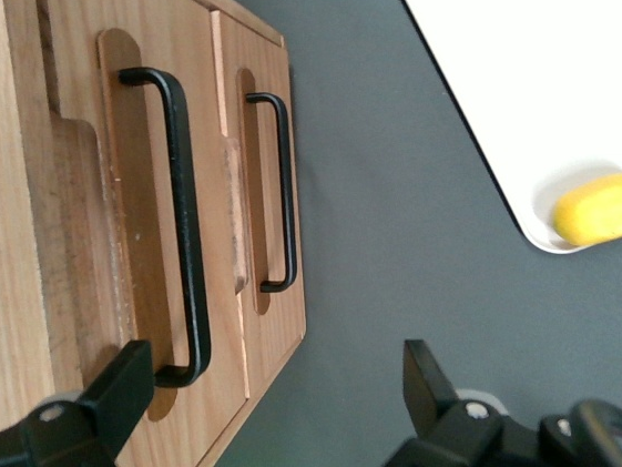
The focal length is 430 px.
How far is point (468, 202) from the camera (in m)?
0.431
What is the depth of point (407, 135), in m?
0.442
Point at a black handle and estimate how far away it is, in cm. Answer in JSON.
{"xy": [173, 375], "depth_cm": 22.5}
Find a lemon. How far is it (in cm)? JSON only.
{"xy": [607, 209], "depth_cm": 35.2}
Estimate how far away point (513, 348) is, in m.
0.437
